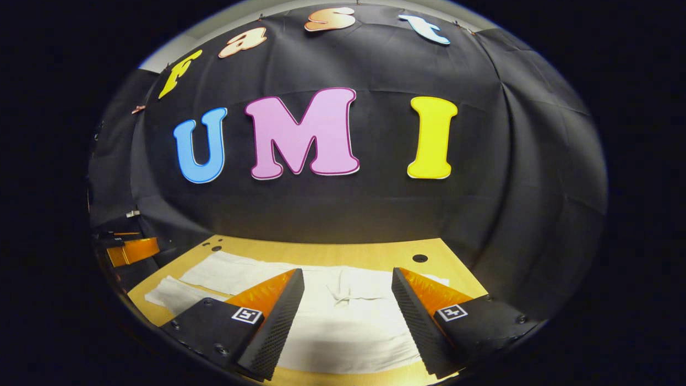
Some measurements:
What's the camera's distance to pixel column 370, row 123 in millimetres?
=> The depth is 446 mm.
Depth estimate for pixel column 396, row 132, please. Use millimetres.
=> 455 mm.
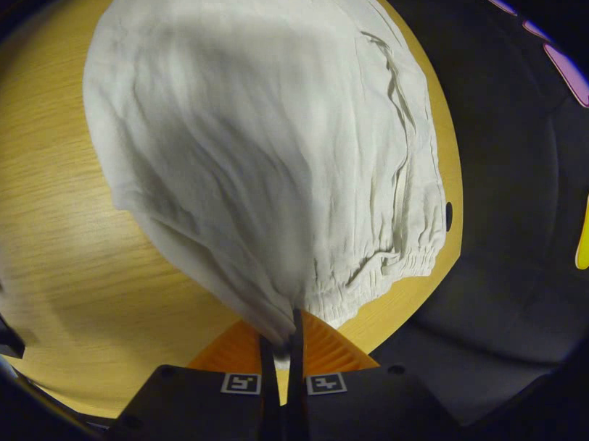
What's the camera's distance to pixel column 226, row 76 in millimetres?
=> The depth is 99 mm.
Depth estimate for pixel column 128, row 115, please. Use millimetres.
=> 77 mm.
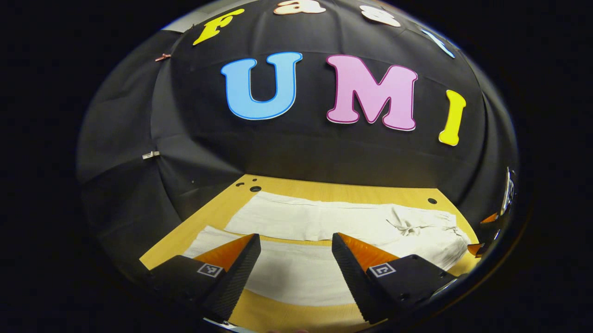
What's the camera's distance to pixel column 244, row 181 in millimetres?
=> The depth is 727 mm.
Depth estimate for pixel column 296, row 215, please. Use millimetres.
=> 475 mm.
